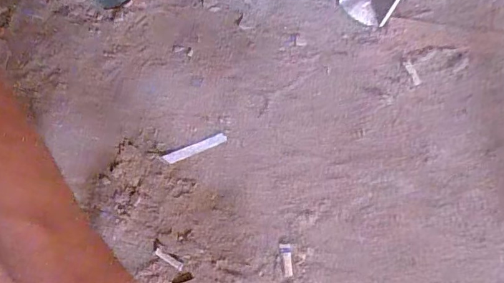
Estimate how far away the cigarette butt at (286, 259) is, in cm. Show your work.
Opposite edges: (285, 243), (288, 278)
Actual size ≈ 3.7 cm
Size in the image = √((288 - 285)² + (278 - 243)²) = 35 px
Focal length ≈ 440 px
Distance from the camera = focal length · actual size / size in the image = 440 · 3.7 / 35 = 46.5 cm
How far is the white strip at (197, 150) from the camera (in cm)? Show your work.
Opposite edges: (163, 161), (226, 137)
Actual size ≈ 7.9 cm
Size in the image = √((226 - 163)² + (161 - 137)²) = 67 px
Distance from the camera = focal length · actual size / size in the image = 440 · 7.9 / 67 = 51.9 cm
